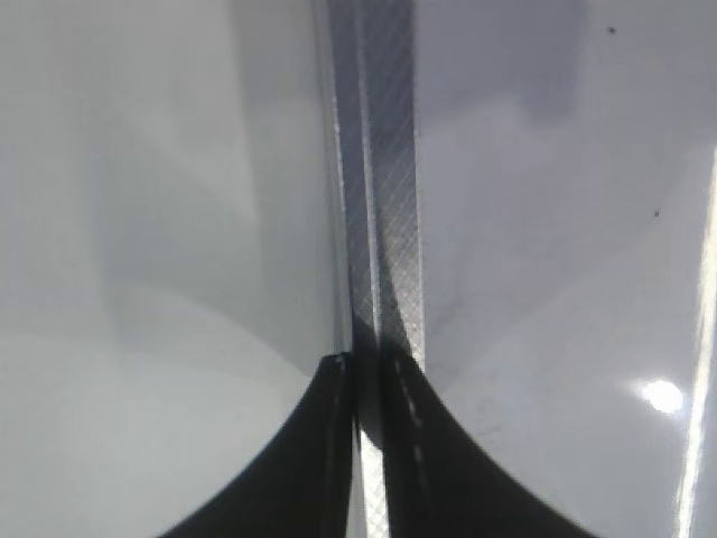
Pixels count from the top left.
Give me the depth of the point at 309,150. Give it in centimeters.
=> Roughly 10.3 centimeters.
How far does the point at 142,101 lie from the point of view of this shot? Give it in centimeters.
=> Roughly 10.8 centimeters.
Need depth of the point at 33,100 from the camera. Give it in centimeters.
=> Roughly 10.4 centimeters.
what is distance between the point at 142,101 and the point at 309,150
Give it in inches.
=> Roughly 1.4 inches.
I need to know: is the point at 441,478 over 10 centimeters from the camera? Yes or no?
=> No.
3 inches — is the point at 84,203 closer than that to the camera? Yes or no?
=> No.
